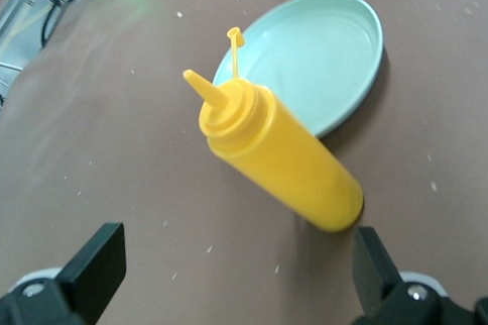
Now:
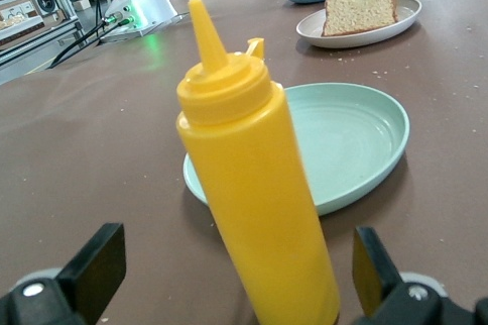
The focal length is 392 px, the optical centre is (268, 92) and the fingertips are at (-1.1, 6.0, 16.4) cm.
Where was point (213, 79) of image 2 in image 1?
[225, 118]
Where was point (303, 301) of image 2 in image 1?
[337, 207]
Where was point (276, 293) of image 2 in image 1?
[317, 208]
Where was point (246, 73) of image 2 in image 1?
[245, 102]
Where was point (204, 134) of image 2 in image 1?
[234, 154]
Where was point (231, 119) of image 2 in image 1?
[249, 137]
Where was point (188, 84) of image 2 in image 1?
[208, 125]
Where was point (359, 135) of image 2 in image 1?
[342, 41]
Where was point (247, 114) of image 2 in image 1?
[258, 129]
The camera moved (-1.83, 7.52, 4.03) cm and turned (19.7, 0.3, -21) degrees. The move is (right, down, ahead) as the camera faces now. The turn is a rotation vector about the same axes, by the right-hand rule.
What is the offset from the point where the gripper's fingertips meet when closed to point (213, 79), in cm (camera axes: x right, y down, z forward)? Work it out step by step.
Same point in image 1: (225, 118)
Lens distortion: small
Without the rotation = (225, 118) rotated by (-19.7, -0.3, 21) degrees = (187, 239)
Parallax in y = 239 - 79 = 160 px
Pixels from centre = 239 - 92 = 147 px
Depth = (focal length * move down - pixels from centre * move ahead) / parallax = (392 * 7.52 - 147 * 4.03) / 160 = (2947.84 - 592.41) / 160 = 2355.43 / 160 = 14.7 cm
Right of the camera = (x - centre x) * depth / focal length = (213 - 268) * 14.7 / 392 = -2.1 cm
Down from the camera = (y - centre y) * depth / focal length = (79 - 92) * 14.7 / 392 = -0.5 cm
From the fingertips = (right, down, depth) - fingertips = (-2.1, -0.5, 14.7) - (-1.1, 6.0, 16.4) = (-1.0, -6.5, -1.7) cm
Between the fingers? no
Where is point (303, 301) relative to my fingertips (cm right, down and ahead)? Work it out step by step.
Same point in image 1: (337, 207)
Lens distortion: small
Without the rotation = (337, 207) rotated by (-19.7, -0.3, 21) degrees = (266, 396)
Parallax in y = 396 - 301 = 95 px
Pixels from centre = 396 - 92 = 304 px
Depth = (focal length * move down - pixels from centre * move ahead) / parallax = (392 * 7.52 - 304 * 4.03) / 95 = (2947.84 - 1225.12) / 95 = 1722.72 / 95 = 18.1 cm
Right of the camera = (x - centre x) * depth / focal length = (303 - 268) * 18.1 / 392 = 1.6 cm
Down from the camera = (y - centre y) * depth / focal length = (301 - 92) * 18.1 / 392 = 9.7 cm
From the fingertips = (right, down, depth) - fingertips = (1.6, 9.7, 18.1) - (-1.1, 6.0, 16.4) = (2.7, 3.7, 1.7) cm
Between the fingers? no
